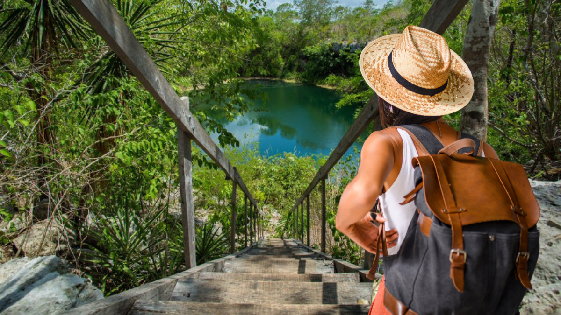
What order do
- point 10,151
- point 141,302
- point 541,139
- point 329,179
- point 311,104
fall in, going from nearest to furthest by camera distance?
point 141,302 < point 10,151 < point 541,139 < point 329,179 < point 311,104

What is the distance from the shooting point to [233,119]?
16.7 feet

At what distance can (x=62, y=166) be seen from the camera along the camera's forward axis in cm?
278

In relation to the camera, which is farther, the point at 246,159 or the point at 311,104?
the point at 311,104

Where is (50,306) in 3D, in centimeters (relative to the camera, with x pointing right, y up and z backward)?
(-109, -71, -168)

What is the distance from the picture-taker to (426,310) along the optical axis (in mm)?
731

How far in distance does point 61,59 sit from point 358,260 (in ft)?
11.9

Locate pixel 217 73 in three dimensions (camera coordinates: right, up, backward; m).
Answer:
(-0.76, 1.01, -4.27)

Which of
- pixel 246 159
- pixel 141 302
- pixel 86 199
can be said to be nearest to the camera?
pixel 141 302

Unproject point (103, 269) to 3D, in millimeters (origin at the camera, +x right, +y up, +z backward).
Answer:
(-1617, -1025, -3236)

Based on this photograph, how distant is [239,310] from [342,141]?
3.72 feet

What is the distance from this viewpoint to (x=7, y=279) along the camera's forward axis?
2109mm

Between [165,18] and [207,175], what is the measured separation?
3.89m

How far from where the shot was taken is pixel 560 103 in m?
3.70

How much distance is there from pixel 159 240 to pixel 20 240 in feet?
3.99

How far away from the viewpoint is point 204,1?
156 inches

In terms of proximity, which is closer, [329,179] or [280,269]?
[280,269]

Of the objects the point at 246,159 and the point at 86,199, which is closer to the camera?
the point at 86,199

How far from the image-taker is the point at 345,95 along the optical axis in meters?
8.45

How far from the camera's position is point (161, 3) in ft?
17.6

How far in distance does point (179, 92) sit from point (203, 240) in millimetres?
1938

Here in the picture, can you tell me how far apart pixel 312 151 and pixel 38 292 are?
14791 mm

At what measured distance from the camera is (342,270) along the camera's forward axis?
227cm
